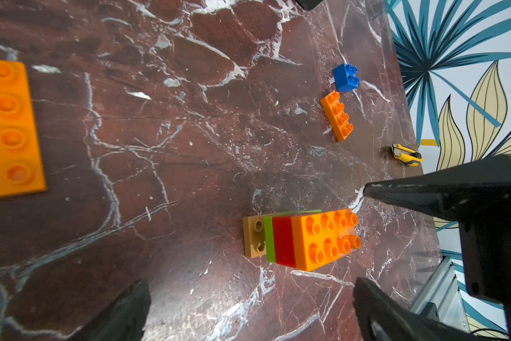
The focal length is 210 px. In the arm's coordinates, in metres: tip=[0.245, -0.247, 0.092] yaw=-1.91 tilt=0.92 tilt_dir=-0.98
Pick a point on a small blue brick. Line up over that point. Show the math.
Small blue brick: pixel (344, 73)
Going straight down, the gripper lands at: (185, 262)
Offset right in the image ≈ 0.224 m
Offset up in the image ≈ 0.231 m
Image right, in the arm's axes = (cos(yaw), sin(yaw)) = (cos(-1.91), sin(-1.91)) = (-0.333, -0.943)
Image up, in the arm's axes = (-sin(yaw), cos(yaw)) = (0.943, -0.333)
Move = offset right × image right + offset up × image up = 0.224 × (-0.333, -0.943) + 0.231 × (0.943, -0.333) = (0.143, -0.288) m
Goal = tip + move = (0.245, -0.247) + (0.143, -0.288) = (0.388, -0.535) m
Distance to move = √(0.143² + (-0.288)²) = 0.322 m
Lined up before moving (within 0.02 m)? 0.322 ≥ 0.02, so no
